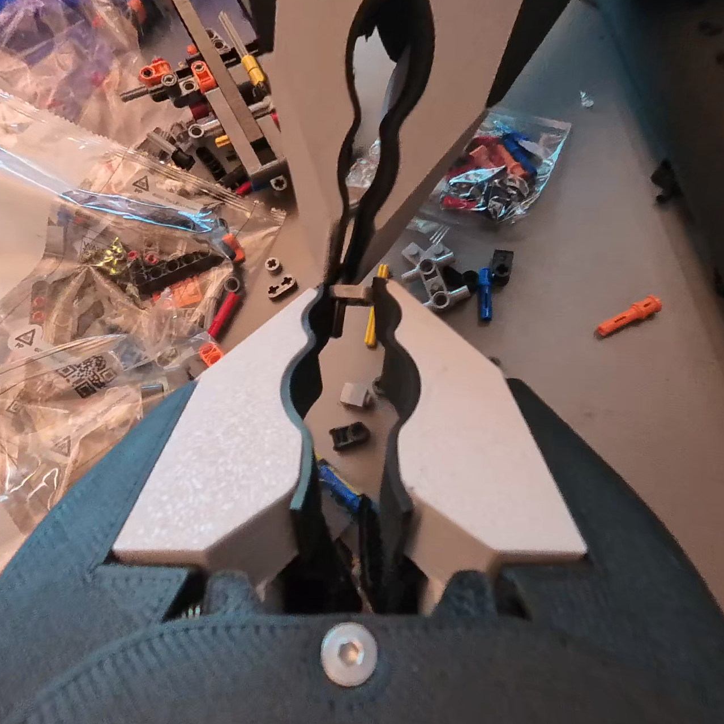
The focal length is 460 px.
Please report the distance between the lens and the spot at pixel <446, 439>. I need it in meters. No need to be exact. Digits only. 0.08
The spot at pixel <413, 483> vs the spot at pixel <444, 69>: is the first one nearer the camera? yep
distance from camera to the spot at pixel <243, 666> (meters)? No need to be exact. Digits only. 0.05
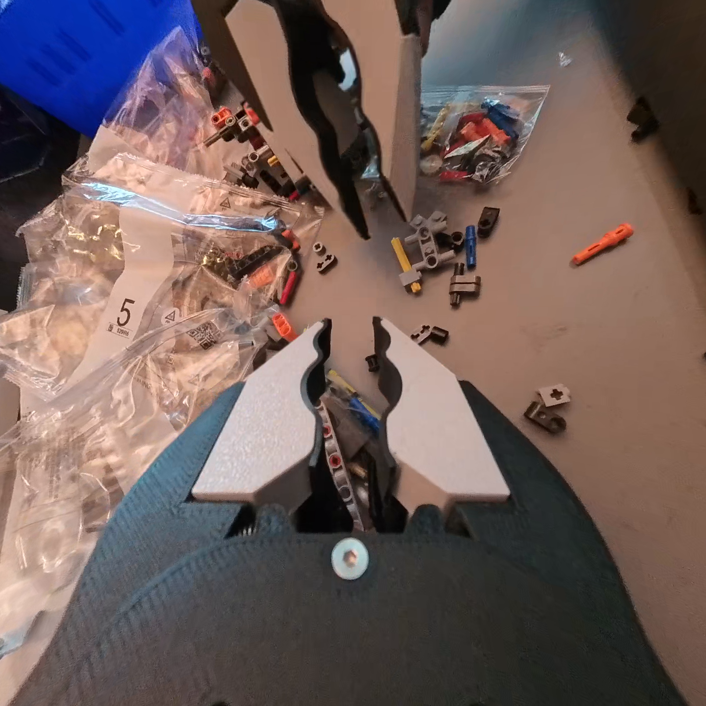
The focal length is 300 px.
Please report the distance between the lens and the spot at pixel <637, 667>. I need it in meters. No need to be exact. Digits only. 0.04
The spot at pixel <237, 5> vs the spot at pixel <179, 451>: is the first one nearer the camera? nope
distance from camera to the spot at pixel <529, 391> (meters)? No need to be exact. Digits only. 0.14
